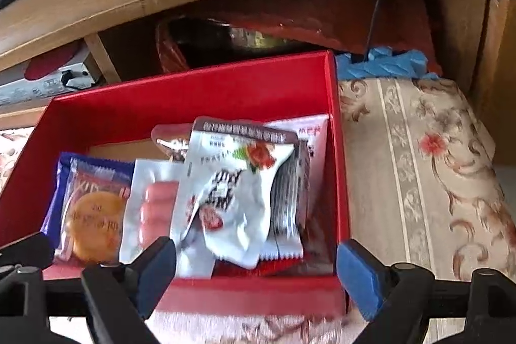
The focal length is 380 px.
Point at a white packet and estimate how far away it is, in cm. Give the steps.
Location: (233, 161)
Endpoints: (184, 173), (271, 200)
Size in pixels = √((271 - 184)² + (200 - 173)²) = 91 px
Actual size ≈ 5.5 cm
Distance from the camera = focal length × actual size / size in pixels = 380 × 5.5 / 91 = 23.0 cm
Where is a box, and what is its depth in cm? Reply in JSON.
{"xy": [295, 85], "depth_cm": 30.9}
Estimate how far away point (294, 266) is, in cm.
20.7
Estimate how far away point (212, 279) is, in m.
0.190
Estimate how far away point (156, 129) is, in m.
0.319
